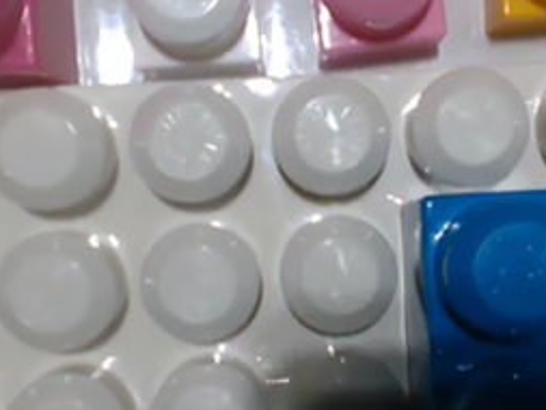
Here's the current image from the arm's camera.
* **distance from camera to pixel column 346, row 301 (cm):** 22.5
* **pixel column 102, row 65 depth (cm):** 25.3
* **the blue brick at column 501, row 346 observed depth (cm):** 18.7
* **dist the blue brick at column 501, row 346 to pixel column 102, row 65 (cm):** 12.6
